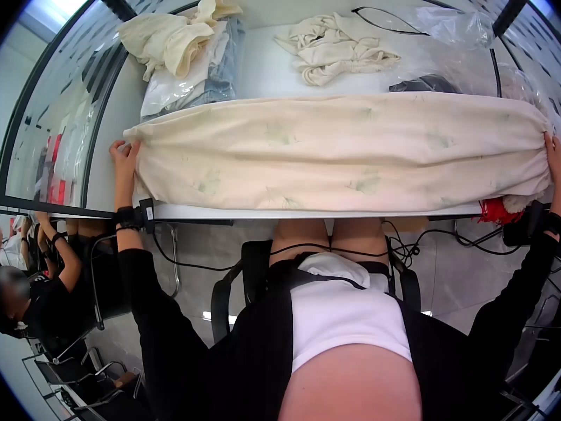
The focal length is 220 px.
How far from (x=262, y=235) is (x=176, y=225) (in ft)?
1.673

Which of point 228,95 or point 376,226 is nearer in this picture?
point 228,95

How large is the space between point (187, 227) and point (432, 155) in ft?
3.803

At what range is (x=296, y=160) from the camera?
1.171 feet

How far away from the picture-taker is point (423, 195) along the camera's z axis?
1.045 ft

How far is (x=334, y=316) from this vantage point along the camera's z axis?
0.210 meters

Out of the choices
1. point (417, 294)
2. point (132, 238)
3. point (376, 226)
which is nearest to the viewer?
point (132, 238)

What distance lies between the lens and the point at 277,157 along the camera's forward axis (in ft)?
1.177

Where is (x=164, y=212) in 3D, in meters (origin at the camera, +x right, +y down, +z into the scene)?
(-0.244, 0.005, 0.405)

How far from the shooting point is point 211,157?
373 millimetres

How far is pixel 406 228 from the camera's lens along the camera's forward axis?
930 mm

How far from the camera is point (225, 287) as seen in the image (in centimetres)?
50.5

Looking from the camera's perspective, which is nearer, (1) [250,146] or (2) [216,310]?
(1) [250,146]

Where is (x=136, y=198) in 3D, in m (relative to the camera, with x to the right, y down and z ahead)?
(-0.305, -0.024, 0.383)

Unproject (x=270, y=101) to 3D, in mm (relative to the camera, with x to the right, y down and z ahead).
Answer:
(-17, -183, 332)

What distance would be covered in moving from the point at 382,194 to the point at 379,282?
21.9 cm

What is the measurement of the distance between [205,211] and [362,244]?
1.287ft

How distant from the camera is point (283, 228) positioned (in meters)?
0.561

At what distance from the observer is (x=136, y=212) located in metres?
0.352

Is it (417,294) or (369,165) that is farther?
(417,294)

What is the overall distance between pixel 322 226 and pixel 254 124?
0.349 meters

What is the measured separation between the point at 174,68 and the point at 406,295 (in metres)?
0.670

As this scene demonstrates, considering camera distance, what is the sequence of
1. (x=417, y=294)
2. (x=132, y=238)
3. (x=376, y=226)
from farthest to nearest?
(x=376, y=226)
(x=417, y=294)
(x=132, y=238)
